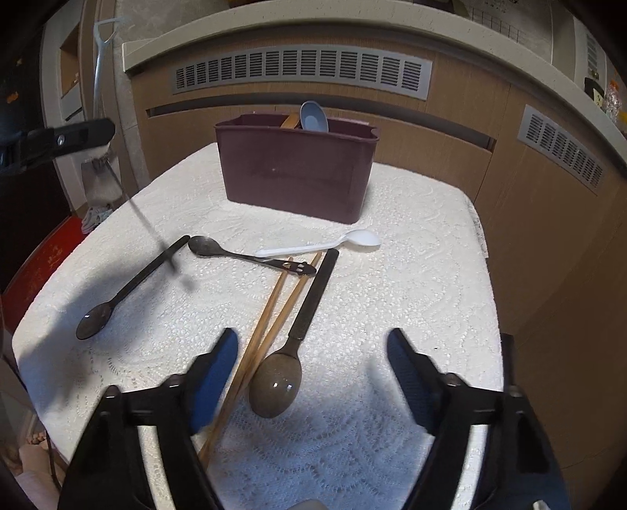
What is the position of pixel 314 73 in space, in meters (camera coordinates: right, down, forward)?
(0.004, -0.356, 0.342)

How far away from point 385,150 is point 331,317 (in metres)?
0.364

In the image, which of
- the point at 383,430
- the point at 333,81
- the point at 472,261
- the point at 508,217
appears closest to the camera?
the point at 383,430

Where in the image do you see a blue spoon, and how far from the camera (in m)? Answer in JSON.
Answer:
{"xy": [314, 117], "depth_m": 0.249}

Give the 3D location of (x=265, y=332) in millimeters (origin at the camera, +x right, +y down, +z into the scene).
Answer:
(-35, 50, 178)

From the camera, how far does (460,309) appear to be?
0.196 meters

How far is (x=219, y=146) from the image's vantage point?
0.245 m

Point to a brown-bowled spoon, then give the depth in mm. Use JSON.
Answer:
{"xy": [276, 387], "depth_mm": 145}

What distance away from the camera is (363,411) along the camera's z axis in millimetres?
137

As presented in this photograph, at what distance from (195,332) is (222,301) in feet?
0.118

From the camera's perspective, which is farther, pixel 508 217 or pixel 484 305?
pixel 508 217

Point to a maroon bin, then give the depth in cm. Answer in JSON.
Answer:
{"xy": [294, 177], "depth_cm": 24.9}

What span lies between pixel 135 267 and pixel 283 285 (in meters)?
0.169

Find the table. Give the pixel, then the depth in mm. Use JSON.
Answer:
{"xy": [412, 294], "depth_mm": 208}

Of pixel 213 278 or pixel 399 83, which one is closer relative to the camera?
pixel 213 278

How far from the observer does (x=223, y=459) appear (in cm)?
10.7

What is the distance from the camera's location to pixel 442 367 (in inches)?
6.21

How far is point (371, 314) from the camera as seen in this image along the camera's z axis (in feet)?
0.634

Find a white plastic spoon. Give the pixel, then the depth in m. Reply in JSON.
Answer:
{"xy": [325, 245], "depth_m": 0.248}

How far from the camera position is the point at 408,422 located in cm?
13.0

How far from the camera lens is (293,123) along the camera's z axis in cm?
25.6

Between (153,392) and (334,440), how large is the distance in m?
0.112

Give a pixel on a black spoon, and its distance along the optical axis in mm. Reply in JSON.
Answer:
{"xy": [129, 290], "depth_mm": 189}
